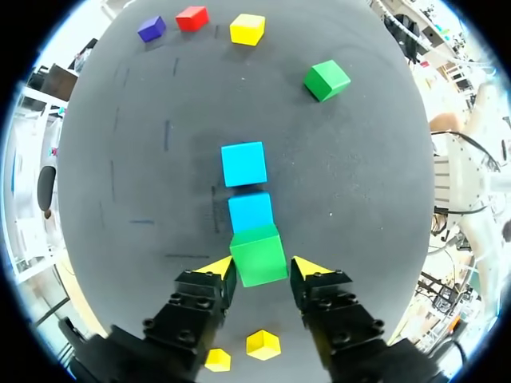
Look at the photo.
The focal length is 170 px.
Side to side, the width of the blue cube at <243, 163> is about 30 mm.
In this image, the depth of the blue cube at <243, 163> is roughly 118 mm.
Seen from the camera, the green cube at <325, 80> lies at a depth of 117 mm.
